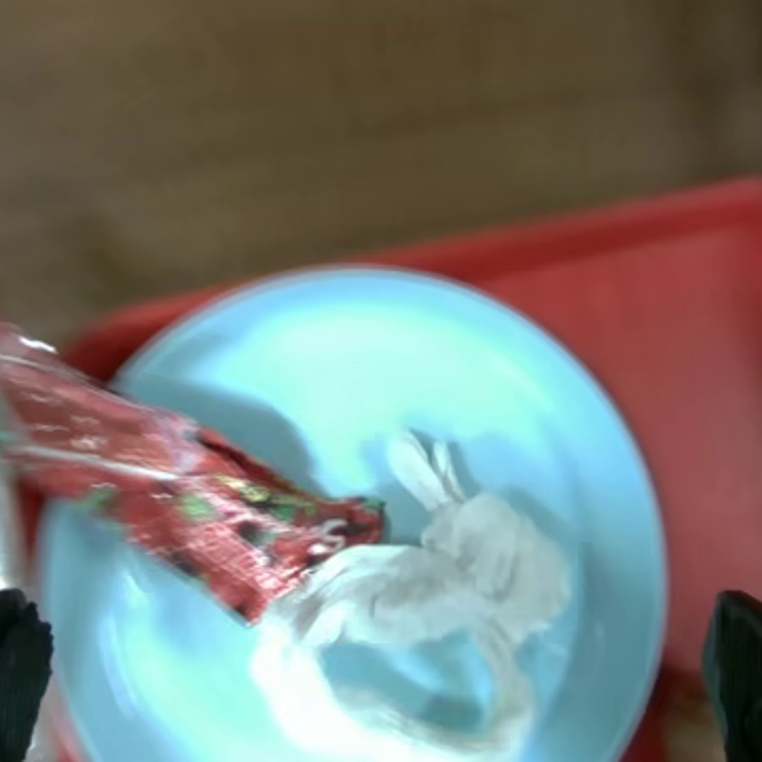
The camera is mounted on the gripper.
**Question:** If the robot kept only the left half of the image, would the red wrapper at x=113, y=454 still be visible?
**Answer:** yes

**Question:** Pushing the red tray at x=716, y=293 rightward: does that bring it nearer the image centre?
**Answer:** no

**Question:** Hand placement for shoving the red wrapper at x=113, y=454 toward the gripper: left or right side of it, from the camera's view?
**Answer:** left

